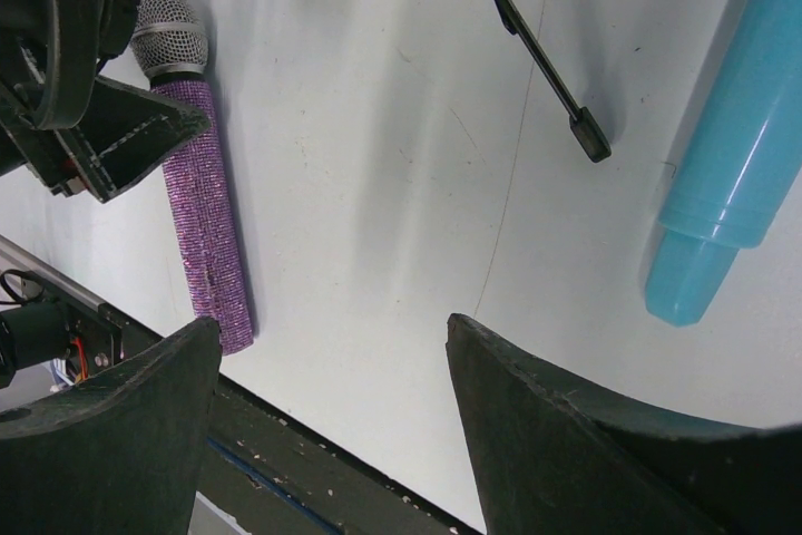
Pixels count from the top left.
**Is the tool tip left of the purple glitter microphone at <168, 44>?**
Nope

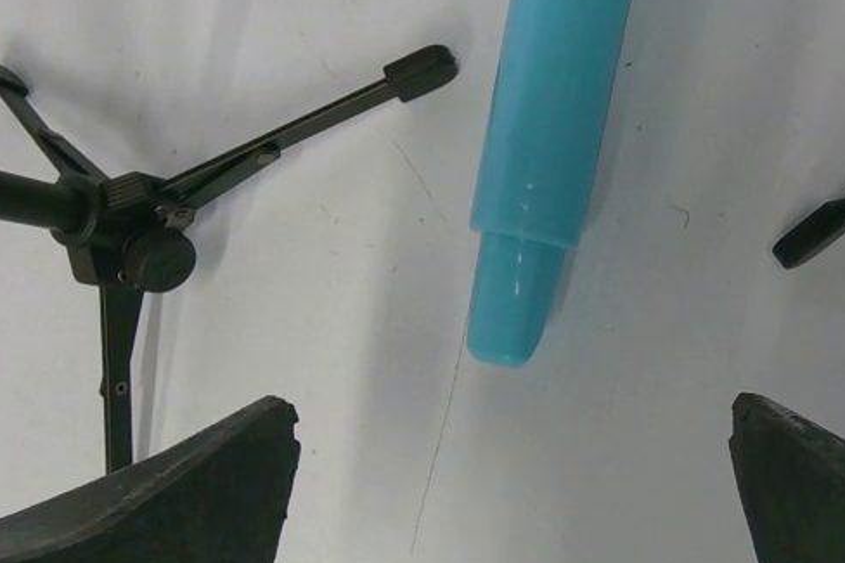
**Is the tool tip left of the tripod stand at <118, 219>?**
Nope

